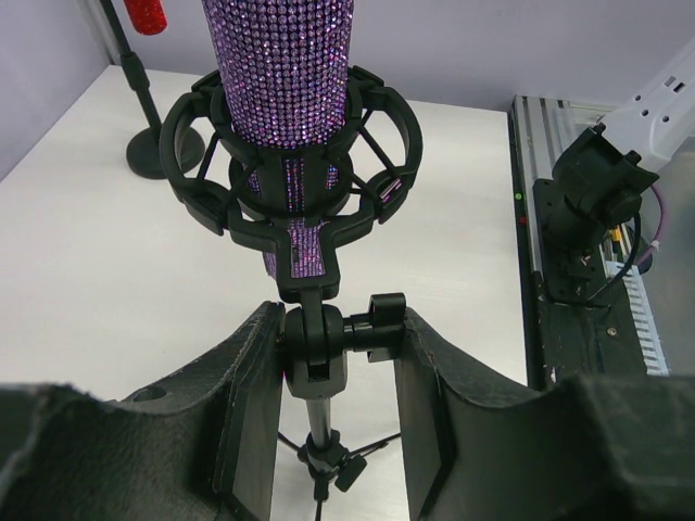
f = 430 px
How far does the TCP still need to travel forward to reach the level of the purple glitter microphone seen at (280, 49)? Roughly is fine. -> The purple glitter microphone seen at (280, 49) lies ahead of the gripper tips, along the gripper axis, by 0.03m.
With respect to the gripper, is the purple glitter microphone seen at (280, 49) located on the left or on the right? -> The purple glitter microphone seen at (280, 49) is positioned to the gripper's left.
